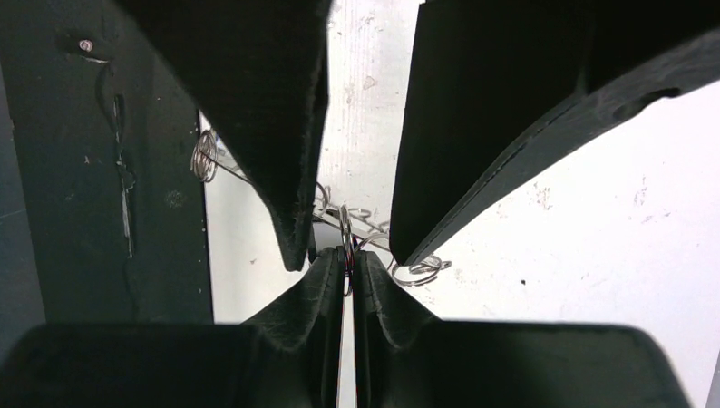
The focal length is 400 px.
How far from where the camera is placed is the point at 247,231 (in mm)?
358

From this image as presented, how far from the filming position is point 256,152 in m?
0.062

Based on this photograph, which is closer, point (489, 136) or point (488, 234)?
point (489, 136)

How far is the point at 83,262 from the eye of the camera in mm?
322

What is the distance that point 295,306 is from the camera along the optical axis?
0.289ft

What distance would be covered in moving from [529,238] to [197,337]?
461 mm

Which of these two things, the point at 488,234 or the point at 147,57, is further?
the point at 488,234

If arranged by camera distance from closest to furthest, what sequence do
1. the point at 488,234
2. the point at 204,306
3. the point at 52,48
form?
the point at 52,48 → the point at 204,306 → the point at 488,234

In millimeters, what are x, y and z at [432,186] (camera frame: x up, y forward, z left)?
(4, 95, -17)

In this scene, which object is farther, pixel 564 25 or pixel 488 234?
pixel 488 234

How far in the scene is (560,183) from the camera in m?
0.441

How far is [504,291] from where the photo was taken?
0.452m

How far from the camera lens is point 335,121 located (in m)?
0.358

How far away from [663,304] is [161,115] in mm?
646

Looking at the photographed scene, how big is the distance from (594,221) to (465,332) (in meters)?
0.511

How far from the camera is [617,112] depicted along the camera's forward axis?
6.2 cm

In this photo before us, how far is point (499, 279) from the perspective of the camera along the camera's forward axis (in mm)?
446

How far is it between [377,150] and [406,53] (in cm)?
9.3

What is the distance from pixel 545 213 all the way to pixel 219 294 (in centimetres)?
35.7

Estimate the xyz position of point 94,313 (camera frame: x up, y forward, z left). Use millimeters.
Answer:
(-94, 332, 229)

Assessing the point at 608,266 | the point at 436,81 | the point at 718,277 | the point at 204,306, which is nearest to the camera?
the point at 436,81

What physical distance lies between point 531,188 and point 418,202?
372 millimetres

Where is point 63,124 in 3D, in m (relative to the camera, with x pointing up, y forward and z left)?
(0.061, 0.298, 0.229)
